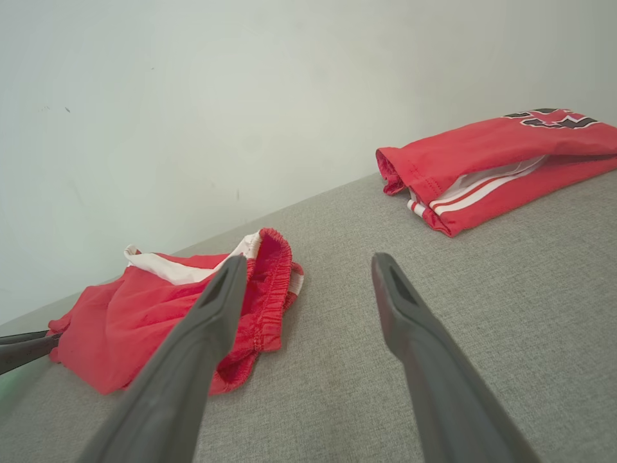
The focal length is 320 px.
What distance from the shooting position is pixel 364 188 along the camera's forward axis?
409mm

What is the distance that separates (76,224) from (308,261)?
0.560m

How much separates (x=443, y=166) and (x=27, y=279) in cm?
82.1

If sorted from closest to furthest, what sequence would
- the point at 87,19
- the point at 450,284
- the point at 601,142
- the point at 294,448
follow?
1. the point at 294,448
2. the point at 450,284
3. the point at 601,142
4. the point at 87,19

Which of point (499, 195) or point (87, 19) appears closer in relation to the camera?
point (499, 195)

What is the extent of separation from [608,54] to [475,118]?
0.862 feet

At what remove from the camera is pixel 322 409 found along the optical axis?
174 mm

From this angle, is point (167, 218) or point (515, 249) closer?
point (515, 249)

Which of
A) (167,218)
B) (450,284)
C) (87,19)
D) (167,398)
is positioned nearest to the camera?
(167,398)

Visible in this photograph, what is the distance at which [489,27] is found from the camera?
536mm

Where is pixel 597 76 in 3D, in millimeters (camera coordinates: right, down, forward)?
(538, -291, 570)

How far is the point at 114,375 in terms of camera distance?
9.23 inches

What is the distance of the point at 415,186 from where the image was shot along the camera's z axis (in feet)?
0.931

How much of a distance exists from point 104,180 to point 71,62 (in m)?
0.191

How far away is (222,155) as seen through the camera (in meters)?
0.596

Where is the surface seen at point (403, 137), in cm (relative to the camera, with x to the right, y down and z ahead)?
(17.9, -17.5, 60.1)

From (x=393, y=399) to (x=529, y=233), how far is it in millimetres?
164

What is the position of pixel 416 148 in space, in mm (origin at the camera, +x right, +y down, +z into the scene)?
(121, -93, 357)

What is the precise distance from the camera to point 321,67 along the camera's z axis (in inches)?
21.61

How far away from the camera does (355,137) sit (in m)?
0.597

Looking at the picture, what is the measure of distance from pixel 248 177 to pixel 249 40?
22.1 centimetres

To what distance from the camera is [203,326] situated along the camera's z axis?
0.078 meters

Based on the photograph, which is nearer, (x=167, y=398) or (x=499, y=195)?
(x=167, y=398)
